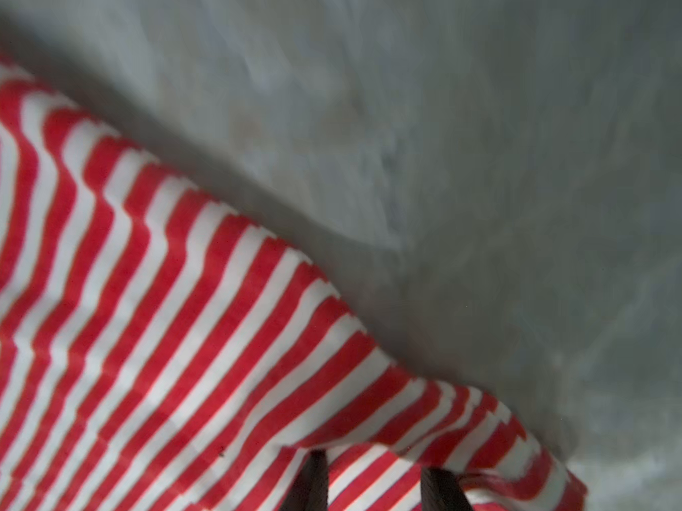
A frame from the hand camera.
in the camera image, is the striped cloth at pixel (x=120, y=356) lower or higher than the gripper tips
Higher.
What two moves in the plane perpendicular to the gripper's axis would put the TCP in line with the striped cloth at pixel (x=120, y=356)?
Left by 6.7 centimetres, then up by 2.7 centimetres.
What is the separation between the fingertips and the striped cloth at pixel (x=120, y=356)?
7.3 centimetres.
